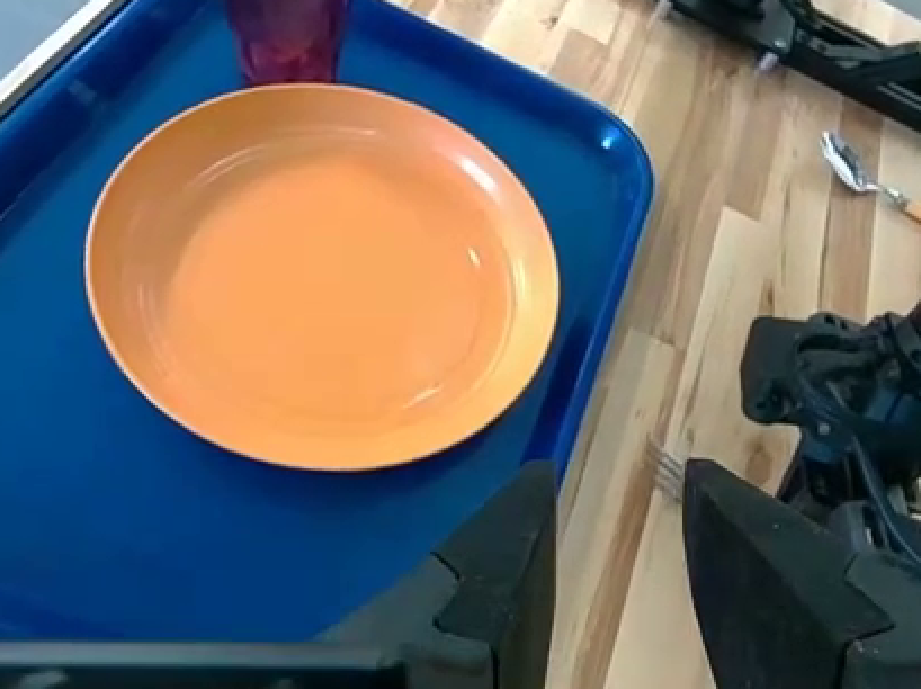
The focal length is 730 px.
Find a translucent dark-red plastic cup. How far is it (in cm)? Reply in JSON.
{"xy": [298, 34], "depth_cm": 44.0}
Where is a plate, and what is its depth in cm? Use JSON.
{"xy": [323, 284], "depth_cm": 42.4}
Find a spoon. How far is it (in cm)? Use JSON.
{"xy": [838, 151], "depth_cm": 62.8}
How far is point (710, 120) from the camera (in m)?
0.61
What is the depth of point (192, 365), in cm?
37.2
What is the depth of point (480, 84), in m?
0.54
